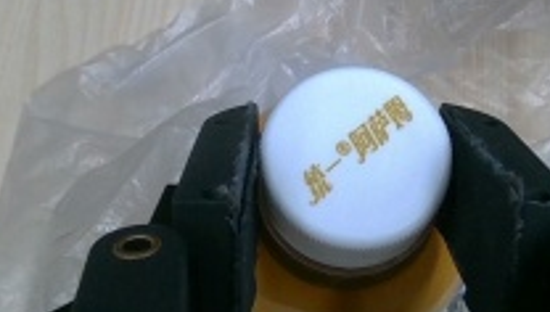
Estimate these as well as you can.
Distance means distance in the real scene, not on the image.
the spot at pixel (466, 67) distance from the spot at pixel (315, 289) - 0.194 m
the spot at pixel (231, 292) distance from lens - 0.077 m
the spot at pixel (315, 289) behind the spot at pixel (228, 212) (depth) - 0.025 m
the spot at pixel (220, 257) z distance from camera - 0.075 m
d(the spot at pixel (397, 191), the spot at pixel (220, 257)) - 0.030 m
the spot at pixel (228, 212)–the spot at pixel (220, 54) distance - 0.194 m
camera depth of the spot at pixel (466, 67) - 0.262 m
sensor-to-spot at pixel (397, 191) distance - 0.088 m
